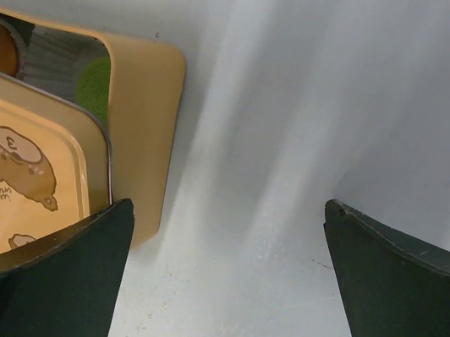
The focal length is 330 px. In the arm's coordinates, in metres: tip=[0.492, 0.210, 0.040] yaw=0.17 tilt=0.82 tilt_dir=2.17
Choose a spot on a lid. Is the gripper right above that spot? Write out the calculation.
Lid: at (34, 152)
Where the gripper would land: (245, 189)
Gap right in the image ≈ -0.072 m
Gap up in the image ≈ 0.023 m
Image right, in the arm's axes = (cos(yaw), sin(yaw)) = (cos(0.17), sin(0.17)) = (0.986, 0.169)
Image up, in the arm's axes = (-sin(yaw), cos(yaw)) = (-0.169, 0.986)
Move = gap right * image right + gap up * image up = -0.072 * (0.986, 0.169) + 0.023 * (-0.169, 0.986) = (-0.075, 0.011) m
Goal = tip + move = (0.492, 0.210) + (-0.075, 0.011) = (0.417, 0.221) m
Length of the move = sqrt((-0.075)^2 + 0.011^2) = 0.076 m
Lined up (within 0.02 m)? 0.076 >= 0.02, so no
